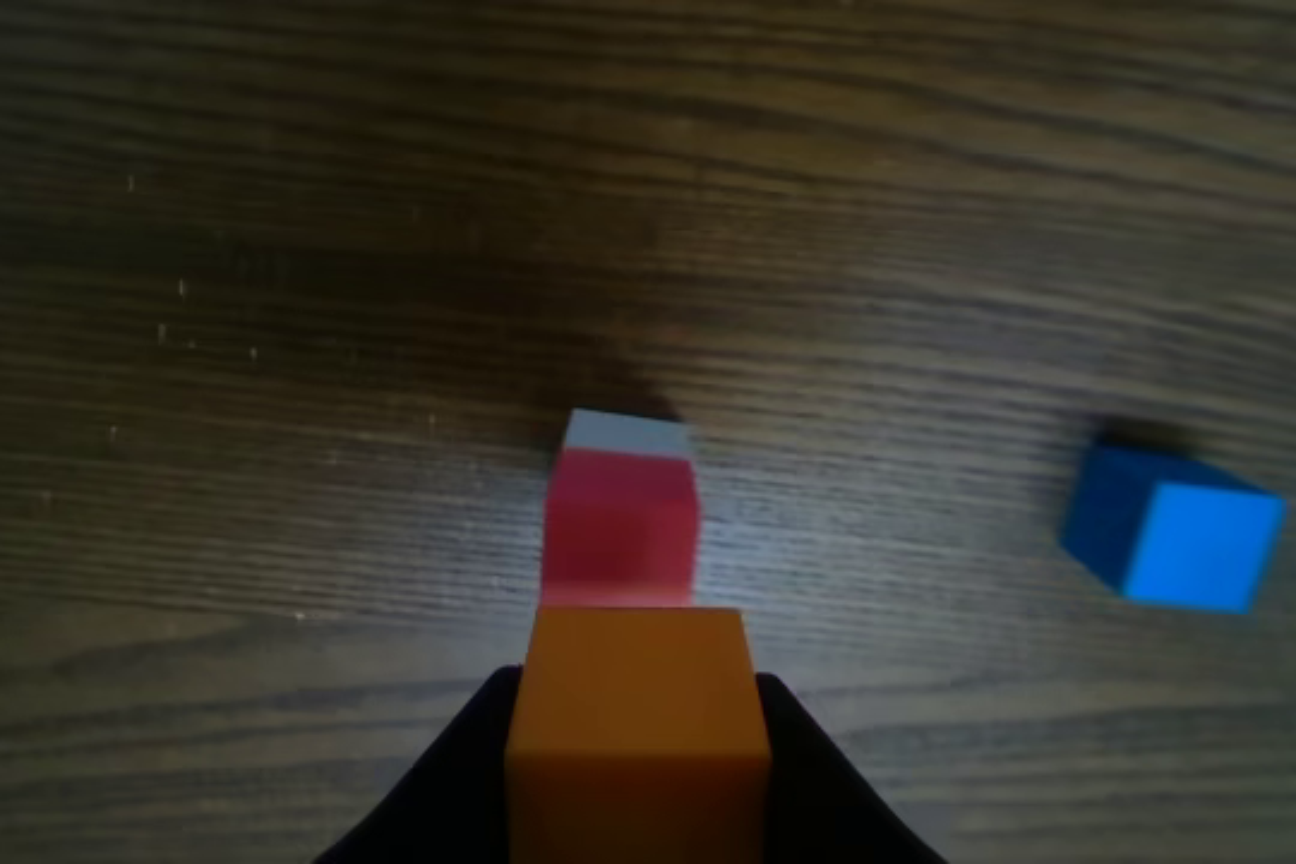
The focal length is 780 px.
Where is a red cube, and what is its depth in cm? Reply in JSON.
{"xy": [622, 522], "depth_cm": 12.8}
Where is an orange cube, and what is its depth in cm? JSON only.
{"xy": [637, 692], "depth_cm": 8.7}
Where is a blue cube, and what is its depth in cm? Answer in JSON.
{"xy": [1174, 534], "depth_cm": 15.4}
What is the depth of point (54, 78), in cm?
15.7
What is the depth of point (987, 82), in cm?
15.6
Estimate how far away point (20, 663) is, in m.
0.19
